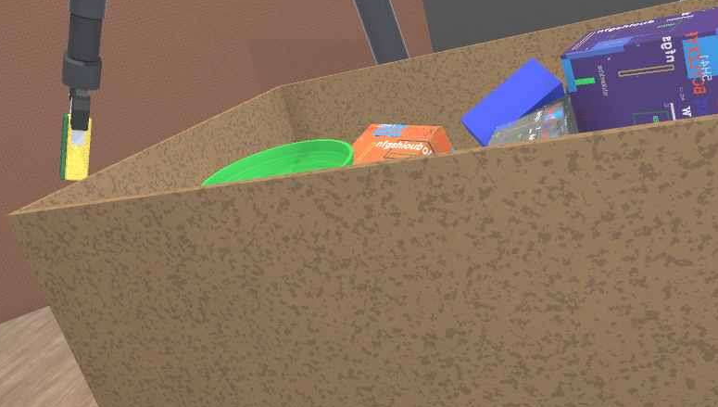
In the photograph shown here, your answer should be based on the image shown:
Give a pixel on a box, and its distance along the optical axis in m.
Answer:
[664,69], 0.437 m

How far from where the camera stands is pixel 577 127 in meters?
0.519

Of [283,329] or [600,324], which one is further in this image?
[283,329]

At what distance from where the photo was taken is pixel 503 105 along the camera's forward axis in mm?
498

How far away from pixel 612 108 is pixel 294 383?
0.338 metres

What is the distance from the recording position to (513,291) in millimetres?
285

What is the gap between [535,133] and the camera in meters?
0.427

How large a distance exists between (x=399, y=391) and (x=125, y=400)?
22.5 cm

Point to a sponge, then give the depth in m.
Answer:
(73, 153), 0.919 m

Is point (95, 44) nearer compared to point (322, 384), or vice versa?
point (322, 384)

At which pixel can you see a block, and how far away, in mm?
(513, 100), 495 mm

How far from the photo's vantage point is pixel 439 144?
1.520 ft

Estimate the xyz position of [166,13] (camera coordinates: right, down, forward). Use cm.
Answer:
(-88.4, -87.1, 266.4)

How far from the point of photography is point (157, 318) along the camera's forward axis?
1.268ft

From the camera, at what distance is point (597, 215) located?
255mm

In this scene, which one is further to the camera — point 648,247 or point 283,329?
point 283,329

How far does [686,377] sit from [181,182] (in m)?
0.440

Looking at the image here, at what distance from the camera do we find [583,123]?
19.93 inches

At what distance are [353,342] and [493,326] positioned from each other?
0.083 meters

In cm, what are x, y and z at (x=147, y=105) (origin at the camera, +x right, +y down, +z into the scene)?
(-98.8, -45.9, 272.0)
